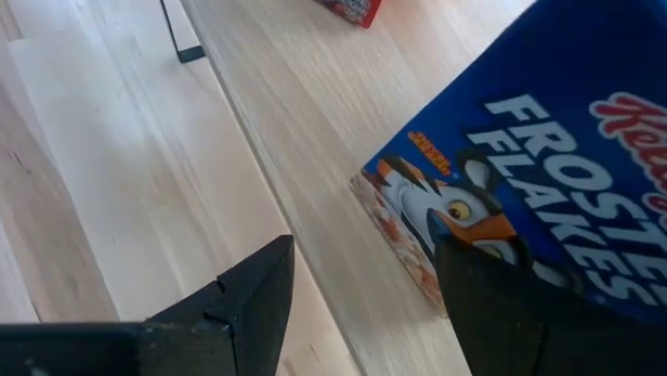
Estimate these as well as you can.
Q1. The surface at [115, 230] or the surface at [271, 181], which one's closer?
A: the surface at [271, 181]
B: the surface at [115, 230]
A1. A: the surface at [271, 181]

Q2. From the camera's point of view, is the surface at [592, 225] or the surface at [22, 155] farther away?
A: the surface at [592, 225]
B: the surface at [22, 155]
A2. B: the surface at [22, 155]

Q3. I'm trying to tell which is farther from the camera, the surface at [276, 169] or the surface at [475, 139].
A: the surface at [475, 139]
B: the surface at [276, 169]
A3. B: the surface at [276, 169]

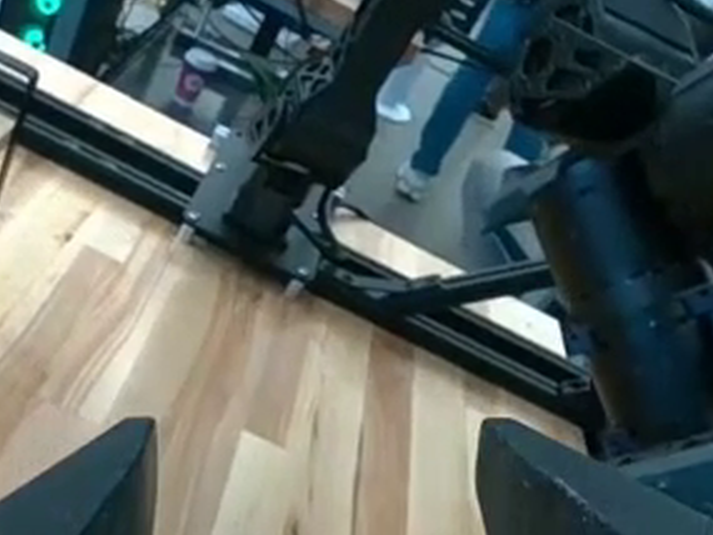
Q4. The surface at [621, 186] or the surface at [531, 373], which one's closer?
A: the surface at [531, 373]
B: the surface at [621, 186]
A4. B: the surface at [621, 186]

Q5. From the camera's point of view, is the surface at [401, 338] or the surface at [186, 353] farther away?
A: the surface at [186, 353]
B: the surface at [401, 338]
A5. B: the surface at [401, 338]

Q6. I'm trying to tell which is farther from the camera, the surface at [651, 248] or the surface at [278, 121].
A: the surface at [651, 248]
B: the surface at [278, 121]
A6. B: the surface at [278, 121]

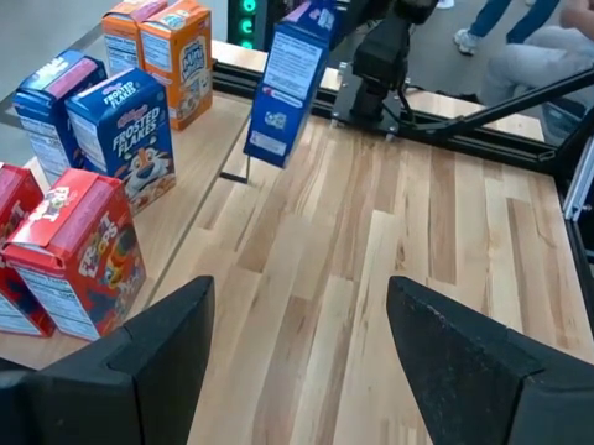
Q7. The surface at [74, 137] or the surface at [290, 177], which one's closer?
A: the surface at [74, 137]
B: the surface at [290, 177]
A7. A: the surface at [74, 137]

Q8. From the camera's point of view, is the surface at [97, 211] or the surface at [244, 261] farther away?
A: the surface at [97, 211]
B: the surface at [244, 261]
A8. B: the surface at [244, 261]

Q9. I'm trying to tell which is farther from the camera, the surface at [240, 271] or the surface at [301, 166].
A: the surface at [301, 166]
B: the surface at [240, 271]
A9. A: the surface at [301, 166]

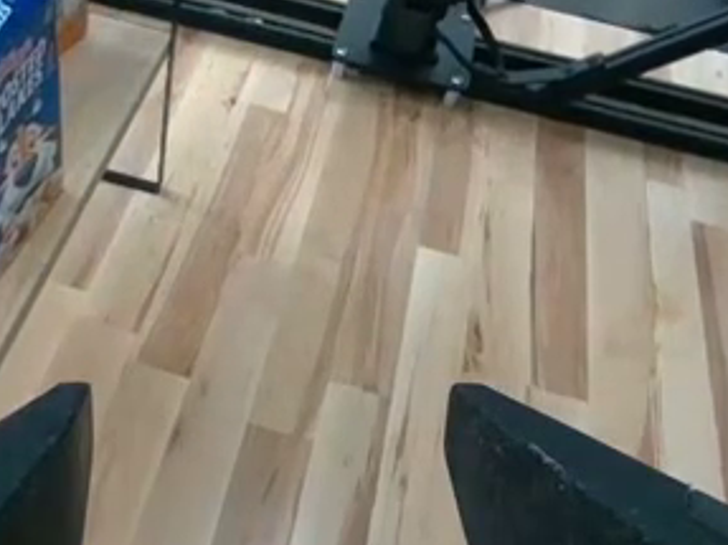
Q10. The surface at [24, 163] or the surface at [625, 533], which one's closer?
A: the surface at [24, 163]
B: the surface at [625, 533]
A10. B: the surface at [625, 533]

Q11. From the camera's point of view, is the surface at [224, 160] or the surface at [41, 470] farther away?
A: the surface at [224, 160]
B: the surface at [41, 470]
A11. A: the surface at [224, 160]

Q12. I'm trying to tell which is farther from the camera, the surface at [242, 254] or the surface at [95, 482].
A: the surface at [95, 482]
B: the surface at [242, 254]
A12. B: the surface at [242, 254]

